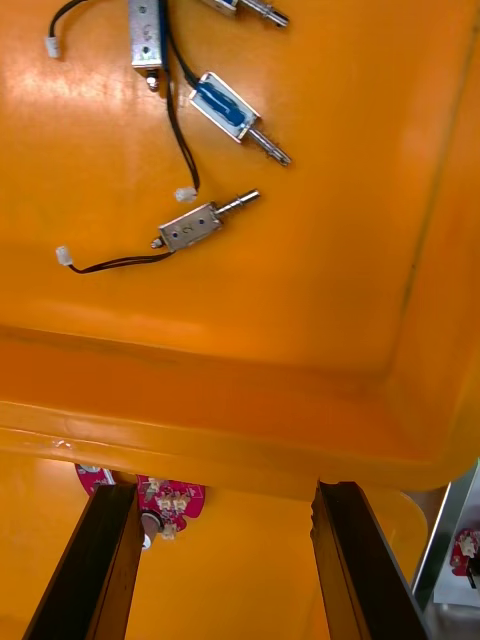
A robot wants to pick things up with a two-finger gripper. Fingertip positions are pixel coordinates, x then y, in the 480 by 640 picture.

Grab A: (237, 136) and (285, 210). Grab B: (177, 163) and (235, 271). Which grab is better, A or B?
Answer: B

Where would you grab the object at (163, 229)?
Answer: [[196, 183], [228, 249]]

